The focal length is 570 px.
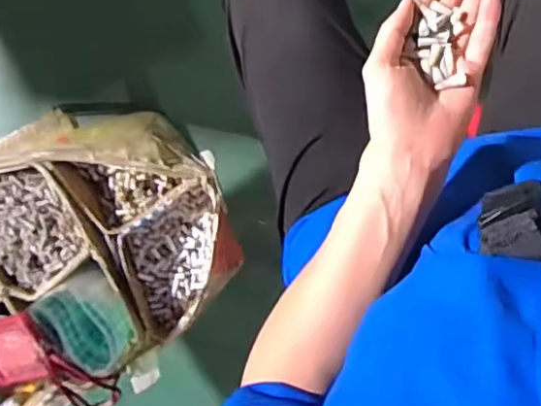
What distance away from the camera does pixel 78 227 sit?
69.0cm

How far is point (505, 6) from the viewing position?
0.59 meters

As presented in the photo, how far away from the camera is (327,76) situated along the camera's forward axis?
0.57 metres

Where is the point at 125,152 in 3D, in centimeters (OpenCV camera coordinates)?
(-17.5, -6.4, 69.5)

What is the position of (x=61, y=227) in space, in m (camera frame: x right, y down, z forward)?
(-0.250, 0.026, 0.706)

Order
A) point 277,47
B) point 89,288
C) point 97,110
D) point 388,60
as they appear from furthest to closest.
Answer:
point 97,110 → point 89,288 → point 277,47 → point 388,60

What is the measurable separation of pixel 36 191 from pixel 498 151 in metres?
0.53

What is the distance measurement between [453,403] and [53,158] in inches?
21.93

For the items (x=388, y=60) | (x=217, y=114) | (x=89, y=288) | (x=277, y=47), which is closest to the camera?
(x=388, y=60)

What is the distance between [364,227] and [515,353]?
0.15 meters

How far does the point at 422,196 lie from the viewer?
0.36m

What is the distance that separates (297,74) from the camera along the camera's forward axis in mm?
566

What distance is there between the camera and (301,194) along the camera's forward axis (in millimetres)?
576

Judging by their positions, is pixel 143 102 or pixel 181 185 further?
pixel 143 102

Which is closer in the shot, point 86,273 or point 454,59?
point 454,59

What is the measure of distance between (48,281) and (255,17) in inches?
15.75

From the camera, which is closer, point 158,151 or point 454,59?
point 454,59

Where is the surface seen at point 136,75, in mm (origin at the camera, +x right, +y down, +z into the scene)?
(-268, -260, 1128)

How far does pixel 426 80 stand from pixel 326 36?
0.21 metres

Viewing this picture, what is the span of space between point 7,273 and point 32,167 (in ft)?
0.42

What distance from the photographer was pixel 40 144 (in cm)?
80.0

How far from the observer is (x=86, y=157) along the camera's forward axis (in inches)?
27.00

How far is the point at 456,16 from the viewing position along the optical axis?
1.226ft
